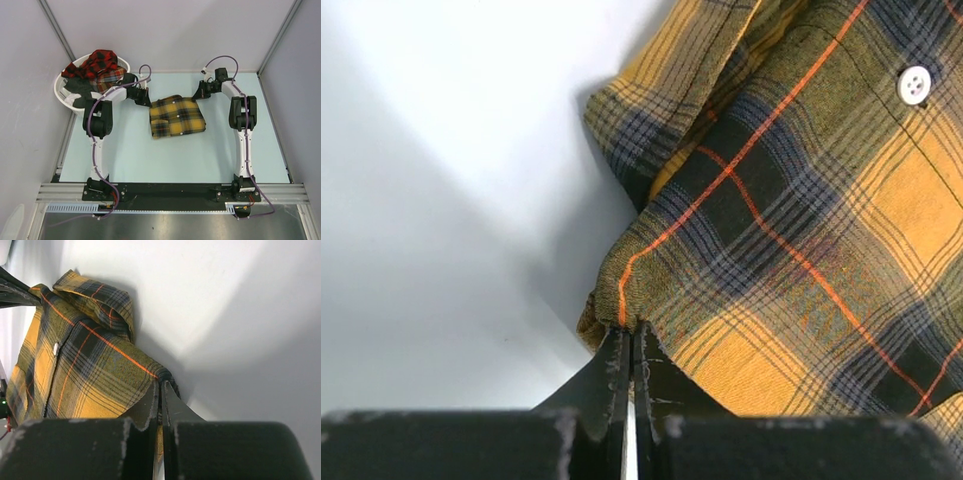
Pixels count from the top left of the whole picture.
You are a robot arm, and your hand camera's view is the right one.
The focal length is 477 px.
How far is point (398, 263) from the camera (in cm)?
13.4
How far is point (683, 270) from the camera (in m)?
0.158
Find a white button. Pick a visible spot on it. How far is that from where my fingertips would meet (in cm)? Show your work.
Where the fingertips would meet: pixel (623, 325), depth ≈ 14.9 cm
White button: pixel (913, 83), depth ≈ 17.9 cm
Forward = object depth - fingertip depth = 17.9 - 14.9 = 3.0 cm
Right of the fingertips ≈ 11.1 cm
Down from the fingertips ≈ -8.9 cm
Straight-line distance = √(forward² + right² + down²) = √(3.0² + 11.1² + (-8.9)²) = 14.5 cm
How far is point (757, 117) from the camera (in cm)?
15.8
